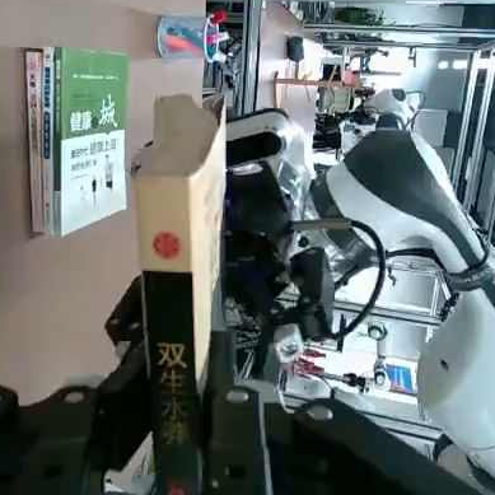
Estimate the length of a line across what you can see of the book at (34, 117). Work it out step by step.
Actual size ~ 22.8 cm
Edges: (33, 50), (36, 232)
Size in pixels = sqrt((36 - 33)**2 + (232 - 50)**2) = 182 px
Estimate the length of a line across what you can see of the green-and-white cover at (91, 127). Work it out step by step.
Actual size ~ 23.5 cm
Edges: (91, 51), (91, 223)
Size in pixels = 223 - 51 = 172 px
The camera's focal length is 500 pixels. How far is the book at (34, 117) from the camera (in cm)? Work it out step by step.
Depth = focal length * actual size / size in pixels = 500 * 22.8 / 182 = 62.6 cm
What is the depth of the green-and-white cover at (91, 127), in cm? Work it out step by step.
Depth = focal length * actual size / size in pixels = 500 * 23.5 / 172 = 68.3 cm
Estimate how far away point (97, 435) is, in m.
0.09
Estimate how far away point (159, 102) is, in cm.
12.1
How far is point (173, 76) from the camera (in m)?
1.05
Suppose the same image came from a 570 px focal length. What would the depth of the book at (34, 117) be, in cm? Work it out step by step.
Depth = focal length * actual size / size in pixels = 570 * 22.8 / 182 = 71.4 cm
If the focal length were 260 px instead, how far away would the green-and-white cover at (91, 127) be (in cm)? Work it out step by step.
Depth = focal length * actual size / size in pixels = 260 * 23.5 / 172 = 35.5 cm
